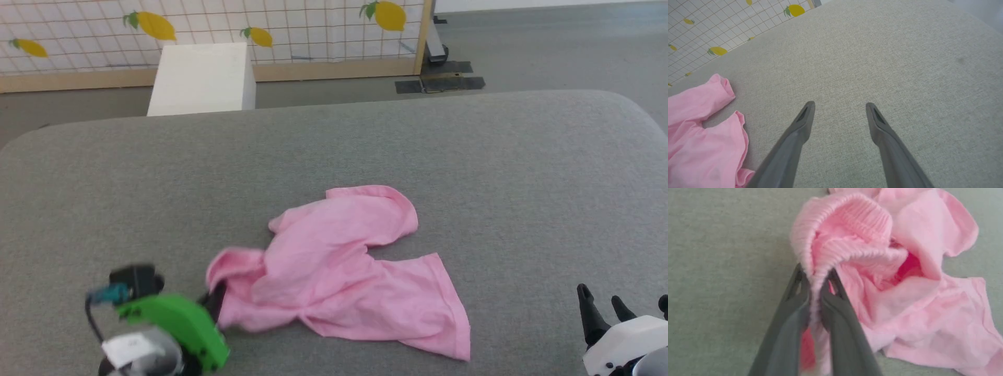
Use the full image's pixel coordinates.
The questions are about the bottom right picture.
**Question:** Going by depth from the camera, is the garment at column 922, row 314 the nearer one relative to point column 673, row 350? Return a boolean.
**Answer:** false

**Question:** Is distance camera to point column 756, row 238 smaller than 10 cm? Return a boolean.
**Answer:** false

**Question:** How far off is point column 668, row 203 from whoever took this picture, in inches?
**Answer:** approx. 5.4 in

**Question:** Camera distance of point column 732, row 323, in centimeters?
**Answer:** approx. 15.0 cm

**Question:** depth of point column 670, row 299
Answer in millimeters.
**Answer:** approx. 130 mm

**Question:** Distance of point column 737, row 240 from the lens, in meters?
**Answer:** approx. 0.159 m

